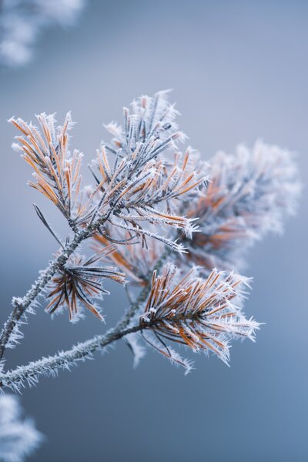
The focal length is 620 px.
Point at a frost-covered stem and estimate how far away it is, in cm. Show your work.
Location: (142, 293)
Edges: (120, 329), (169, 248)
Size in pixels = √((169 - 120)² + (329 - 248)²) = 95 px
Real size ≈ 5.0 cm
Depth = focal length × real size / size in pixels = 620 × 5.0 / 95 = 32.6 cm
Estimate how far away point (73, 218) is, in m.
0.283
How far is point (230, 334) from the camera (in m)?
0.295
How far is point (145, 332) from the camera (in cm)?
31.0
